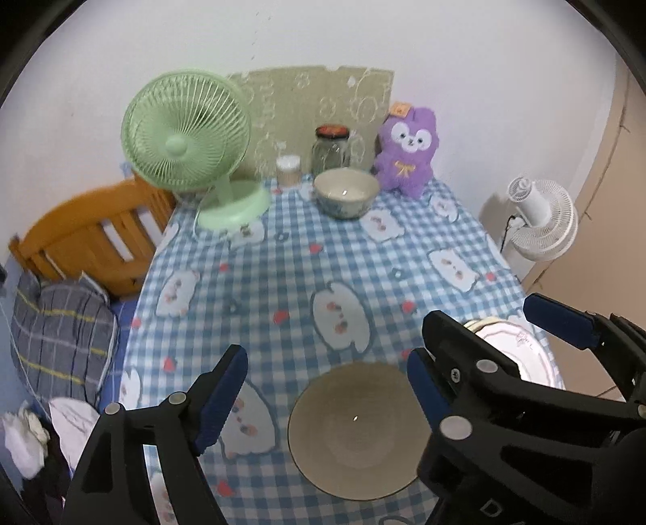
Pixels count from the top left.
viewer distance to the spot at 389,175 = 50 centimeters
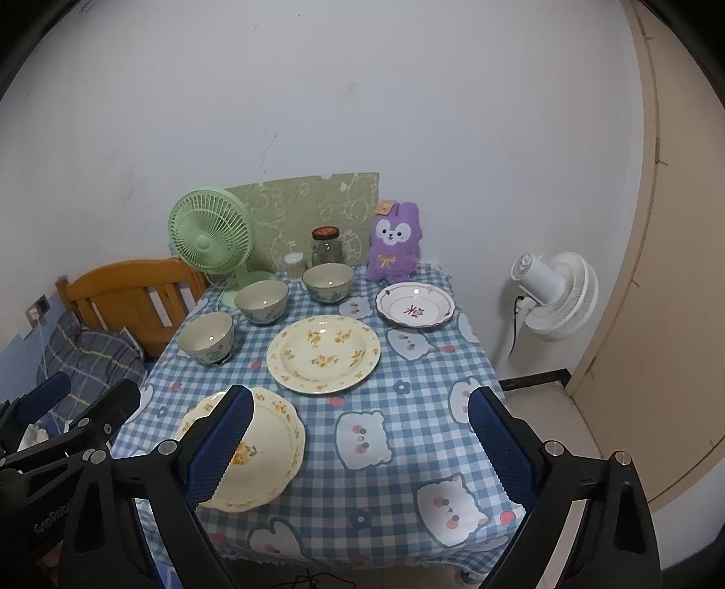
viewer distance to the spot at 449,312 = 57 centimeters
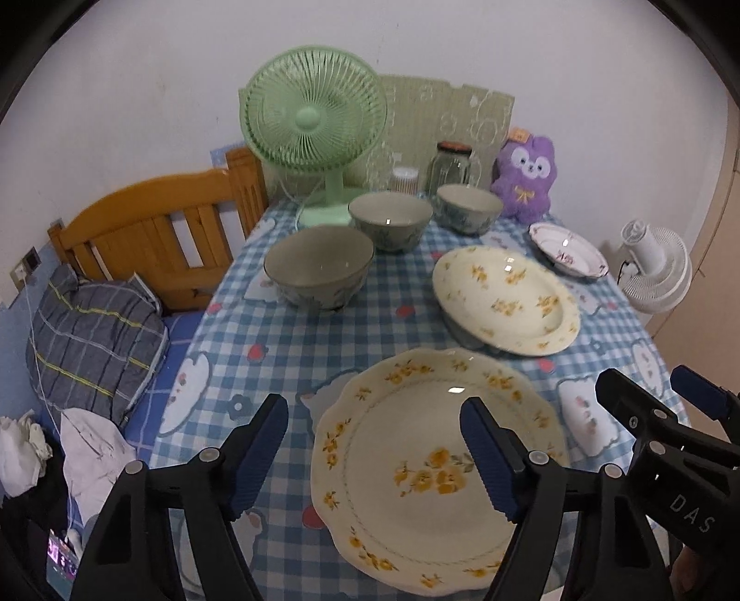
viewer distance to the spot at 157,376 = 59 centimeters
